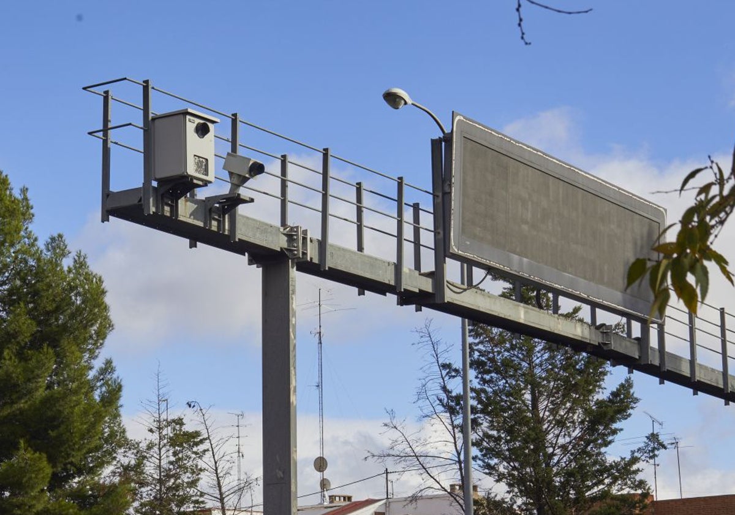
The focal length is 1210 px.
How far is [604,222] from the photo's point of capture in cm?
1767

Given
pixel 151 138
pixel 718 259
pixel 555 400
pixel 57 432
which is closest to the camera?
pixel 718 259

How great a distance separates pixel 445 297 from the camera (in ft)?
50.5

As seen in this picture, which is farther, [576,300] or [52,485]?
[52,485]

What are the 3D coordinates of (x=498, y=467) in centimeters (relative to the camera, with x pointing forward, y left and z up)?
(3544, -384, -616)

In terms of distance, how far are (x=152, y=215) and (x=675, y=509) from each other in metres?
31.3

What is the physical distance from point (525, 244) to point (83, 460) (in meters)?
16.4

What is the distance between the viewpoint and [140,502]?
3941 cm

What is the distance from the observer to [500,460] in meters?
35.3

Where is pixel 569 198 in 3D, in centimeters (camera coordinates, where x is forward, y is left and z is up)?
(1684, -282, 82)

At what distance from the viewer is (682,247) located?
14.9 feet

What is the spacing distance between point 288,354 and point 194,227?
1.74m

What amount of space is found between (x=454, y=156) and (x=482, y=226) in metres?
1.02

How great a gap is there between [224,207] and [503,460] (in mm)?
24053

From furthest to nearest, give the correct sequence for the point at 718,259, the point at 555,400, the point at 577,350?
the point at 555,400
the point at 577,350
the point at 718,259

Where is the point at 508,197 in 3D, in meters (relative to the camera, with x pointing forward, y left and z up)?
(15.69, -1.83, 0.78)

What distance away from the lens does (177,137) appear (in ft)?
39.6

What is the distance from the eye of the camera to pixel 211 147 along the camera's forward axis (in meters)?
12.2

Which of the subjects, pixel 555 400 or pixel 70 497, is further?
pixel 555 400

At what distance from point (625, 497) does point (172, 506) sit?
14561mm

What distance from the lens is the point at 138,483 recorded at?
38.8 m

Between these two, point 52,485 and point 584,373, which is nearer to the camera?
point 52,485

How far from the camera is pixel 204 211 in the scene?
41.5ft
